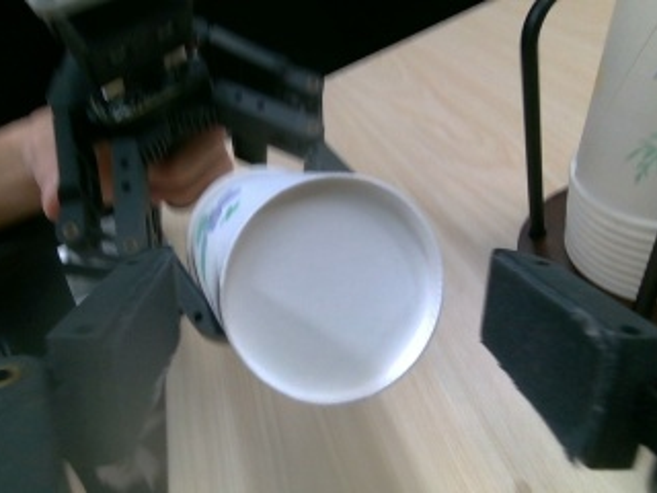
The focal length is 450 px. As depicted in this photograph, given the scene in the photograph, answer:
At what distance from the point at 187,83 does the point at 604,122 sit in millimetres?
156

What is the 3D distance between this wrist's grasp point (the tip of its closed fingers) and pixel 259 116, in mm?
90

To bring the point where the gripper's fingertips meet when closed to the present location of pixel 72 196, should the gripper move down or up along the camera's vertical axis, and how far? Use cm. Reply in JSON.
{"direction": "up", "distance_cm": 2.4}

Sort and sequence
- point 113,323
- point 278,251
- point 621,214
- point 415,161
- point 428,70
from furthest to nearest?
point 428,70 → point 415,161 → point 621,214 → point 278,251 → point 113,323

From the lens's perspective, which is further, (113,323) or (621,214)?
(621,214)

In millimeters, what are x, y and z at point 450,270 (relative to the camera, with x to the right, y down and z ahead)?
(68, 13, 258)

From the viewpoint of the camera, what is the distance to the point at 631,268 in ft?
0.625

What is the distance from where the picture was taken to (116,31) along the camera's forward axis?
0.148 meters

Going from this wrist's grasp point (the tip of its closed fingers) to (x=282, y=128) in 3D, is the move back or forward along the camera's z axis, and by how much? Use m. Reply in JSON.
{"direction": "forward", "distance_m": 0.064}

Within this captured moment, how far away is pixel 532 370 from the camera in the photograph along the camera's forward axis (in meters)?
0.084

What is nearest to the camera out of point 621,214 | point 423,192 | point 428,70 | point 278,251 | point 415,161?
point 278,251

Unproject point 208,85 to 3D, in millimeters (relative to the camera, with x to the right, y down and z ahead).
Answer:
(-50, -67, 180)

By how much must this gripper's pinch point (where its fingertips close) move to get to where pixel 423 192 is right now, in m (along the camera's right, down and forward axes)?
(0.065, -0.043, 0.196)

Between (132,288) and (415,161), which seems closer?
(132,288)

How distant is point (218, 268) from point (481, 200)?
225mm

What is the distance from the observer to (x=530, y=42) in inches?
6.96

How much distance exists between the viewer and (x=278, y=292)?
10.0 cm

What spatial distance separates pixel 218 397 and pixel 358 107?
0.932 feet

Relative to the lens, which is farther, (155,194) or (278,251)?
(155,194)

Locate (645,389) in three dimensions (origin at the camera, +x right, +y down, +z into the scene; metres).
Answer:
(0.046, 0.021, 0.069)

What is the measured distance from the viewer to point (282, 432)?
0.220 metres

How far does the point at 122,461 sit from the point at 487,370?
183mm

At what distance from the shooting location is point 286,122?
0.587 ft

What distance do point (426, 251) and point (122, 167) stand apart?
0.389ft

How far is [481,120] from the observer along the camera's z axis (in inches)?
13.50

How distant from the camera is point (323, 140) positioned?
183 millimetres

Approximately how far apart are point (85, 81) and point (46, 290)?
0.275m
